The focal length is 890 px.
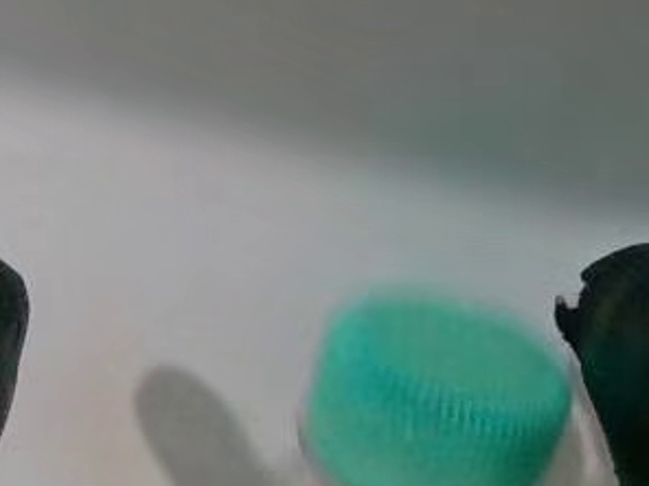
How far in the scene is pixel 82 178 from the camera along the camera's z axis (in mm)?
157

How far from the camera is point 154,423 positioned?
0.183 metres

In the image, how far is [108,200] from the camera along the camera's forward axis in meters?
0.158

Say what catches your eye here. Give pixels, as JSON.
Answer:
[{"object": "teal cap", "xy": [439, 406]}]

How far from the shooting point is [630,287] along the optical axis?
0.309 ft

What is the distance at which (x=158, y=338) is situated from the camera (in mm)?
171

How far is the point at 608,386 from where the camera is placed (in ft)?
0.318
